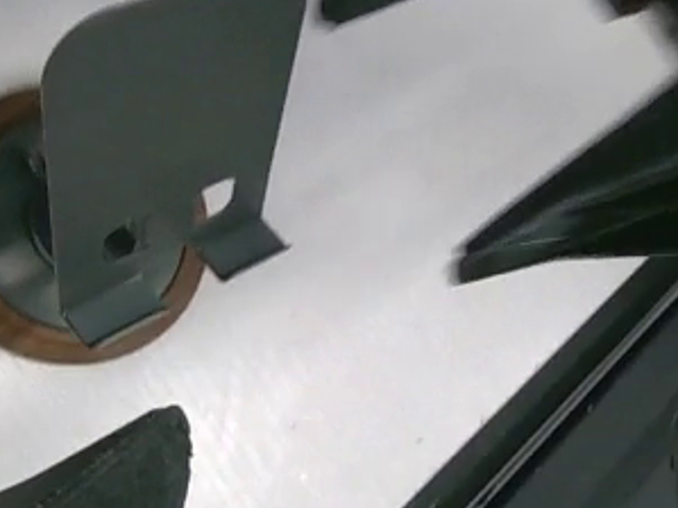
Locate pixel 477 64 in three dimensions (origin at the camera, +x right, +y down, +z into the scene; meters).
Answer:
(0.065, -0.088, 0.418)

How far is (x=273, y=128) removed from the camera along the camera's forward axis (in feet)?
0.801

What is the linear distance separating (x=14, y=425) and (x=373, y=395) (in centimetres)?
14.3

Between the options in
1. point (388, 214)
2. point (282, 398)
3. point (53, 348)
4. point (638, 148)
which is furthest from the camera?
point (388, 214)

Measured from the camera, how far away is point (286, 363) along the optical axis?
1.155 ft

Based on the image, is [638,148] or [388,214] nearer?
[638,148]

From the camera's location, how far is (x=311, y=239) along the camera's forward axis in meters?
0.362

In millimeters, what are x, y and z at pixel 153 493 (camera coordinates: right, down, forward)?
(-27, 36, 133)

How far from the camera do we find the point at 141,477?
0.423 feet

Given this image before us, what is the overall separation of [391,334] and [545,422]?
11.0 cm

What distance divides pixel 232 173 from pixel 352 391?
14.8cm

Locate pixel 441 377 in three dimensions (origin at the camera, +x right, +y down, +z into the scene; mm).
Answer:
(46, 56, 395)

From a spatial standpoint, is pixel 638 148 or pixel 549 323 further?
pixel 549 323

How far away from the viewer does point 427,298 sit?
393 mm

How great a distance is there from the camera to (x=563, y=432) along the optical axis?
1.442 ft

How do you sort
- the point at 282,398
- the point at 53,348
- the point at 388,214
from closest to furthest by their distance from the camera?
1. the point at 53,348
2. the point at 282,398
3. the point at 388,214

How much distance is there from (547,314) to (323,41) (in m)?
0.173

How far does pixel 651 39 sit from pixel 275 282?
279 mm

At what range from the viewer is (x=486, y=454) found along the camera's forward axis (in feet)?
1.349

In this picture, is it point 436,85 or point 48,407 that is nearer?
point 48,407

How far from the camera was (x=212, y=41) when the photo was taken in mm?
202

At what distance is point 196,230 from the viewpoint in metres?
0.262

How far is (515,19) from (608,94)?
0.245ft
